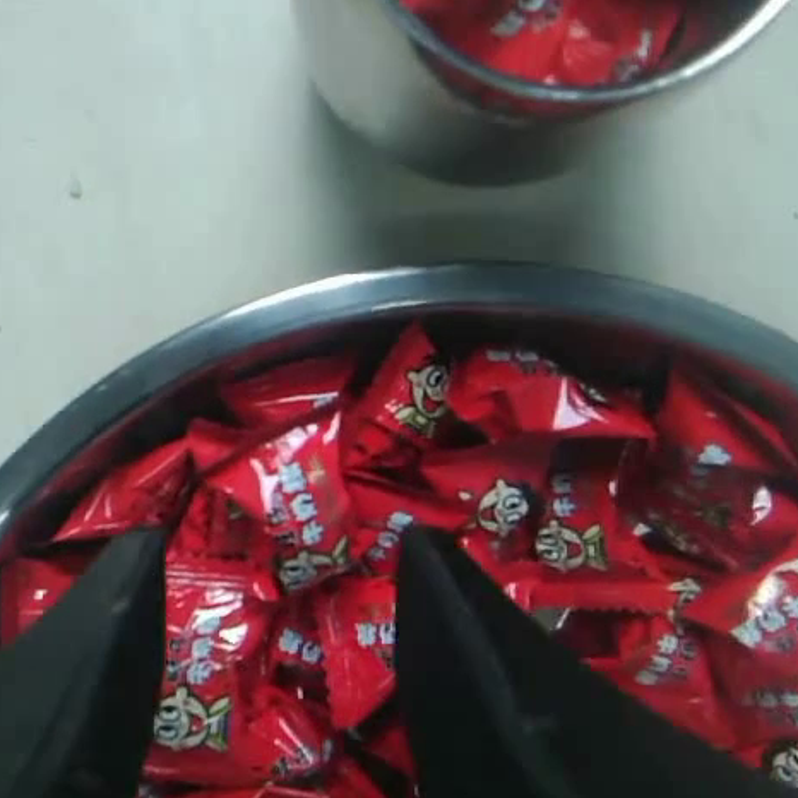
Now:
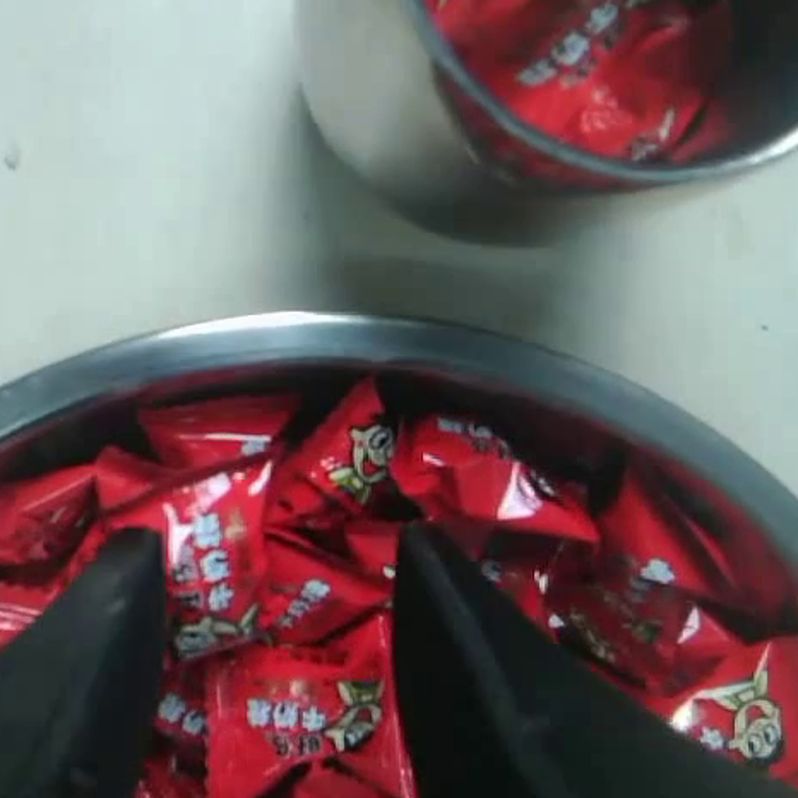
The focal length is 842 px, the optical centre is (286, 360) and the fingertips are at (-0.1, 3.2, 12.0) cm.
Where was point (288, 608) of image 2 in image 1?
[378, 540]
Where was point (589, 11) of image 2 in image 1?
out of view
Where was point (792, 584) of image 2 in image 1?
out of view
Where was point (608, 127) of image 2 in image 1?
[588, 58]
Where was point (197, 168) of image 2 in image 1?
[236, 167]
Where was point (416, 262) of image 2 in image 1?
[447, 212]
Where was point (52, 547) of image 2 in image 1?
[163, 514]
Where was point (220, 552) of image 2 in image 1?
[306, 495]
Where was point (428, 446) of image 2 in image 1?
[480, 376]
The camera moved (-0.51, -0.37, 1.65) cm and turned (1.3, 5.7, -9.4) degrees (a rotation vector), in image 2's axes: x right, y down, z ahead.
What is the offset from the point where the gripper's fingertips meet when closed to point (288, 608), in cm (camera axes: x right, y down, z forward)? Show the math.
In image 1: (378, 540)
Lens distortion: small
With the camera's turn undone = (378, 540) rotated by (-1.3, -5.7, 9.4) degrees = (262, 565)
Parallax in y = 565 − 608 = -43 px
Pixels from centre = 565 − 360 = 205 px
Depth = (focal length × move down − pixels from centre × move ahead) ÷ parallax = (842 × (-0.37) − 205 × 1.65) ÷ (-43) = (-311.54 − 338.25) ÷ (-43) = -649.79 ÷ (-43) = 15.1 cm
Right of the camera = (x − centre x) × depth ÷ focal length = (288 − 286) × 15.1 ÷ 842 = 0.0 cm
Down from the camera = (y − centre y) × depth ÷ focal length = (608 − 360) × 15.1 ÷ 842 = 4.4 cm
Offset = (right, down, depth) − fingertips = (0.0, 4.4, 15.1) − (-0.1, 3.2, 12.0) = (0.1, 1.2, 3.1) cm
Would the fingertips close on that exact spot? no
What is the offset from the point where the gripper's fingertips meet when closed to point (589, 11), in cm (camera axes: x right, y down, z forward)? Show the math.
In image 1: out of view, so can't triangulate
Estimated depth ≈ 10.5 cm
Right of the camera = (x − centre x) × depth ÷ focal length = (589 − 286) × 10.5 ÷ 842 = 3.8 cm
Down from the camera = (y − centre y) × depth ÷ focal length = (11 − 360) × 10.5 ÷ 842 = -4.4 cm
Offset = (right, down, depth) − fingertips = (3.8, -4.4, 10.5) − (-0.1, 3.2, 12.0) = (3.9, -7.6, -1.5) cm
Would the fingertips close on that exact spot? no
